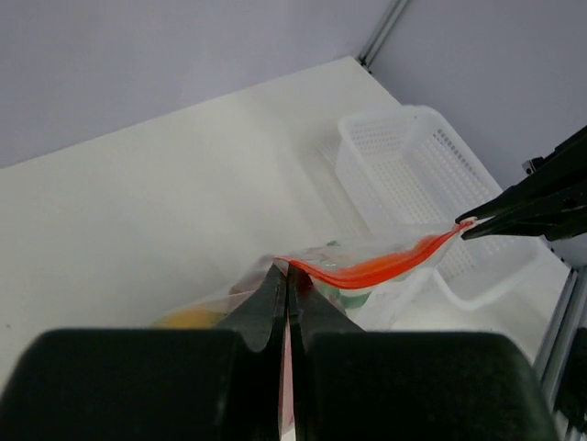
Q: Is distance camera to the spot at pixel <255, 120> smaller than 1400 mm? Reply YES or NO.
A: YES
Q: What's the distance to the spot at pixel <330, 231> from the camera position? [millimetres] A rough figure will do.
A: Around 572 mm.
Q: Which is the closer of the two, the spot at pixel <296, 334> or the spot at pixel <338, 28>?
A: The spot at pixel <296, 334>.
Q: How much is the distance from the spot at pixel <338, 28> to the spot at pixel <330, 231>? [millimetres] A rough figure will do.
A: That's roughly 449 mm.
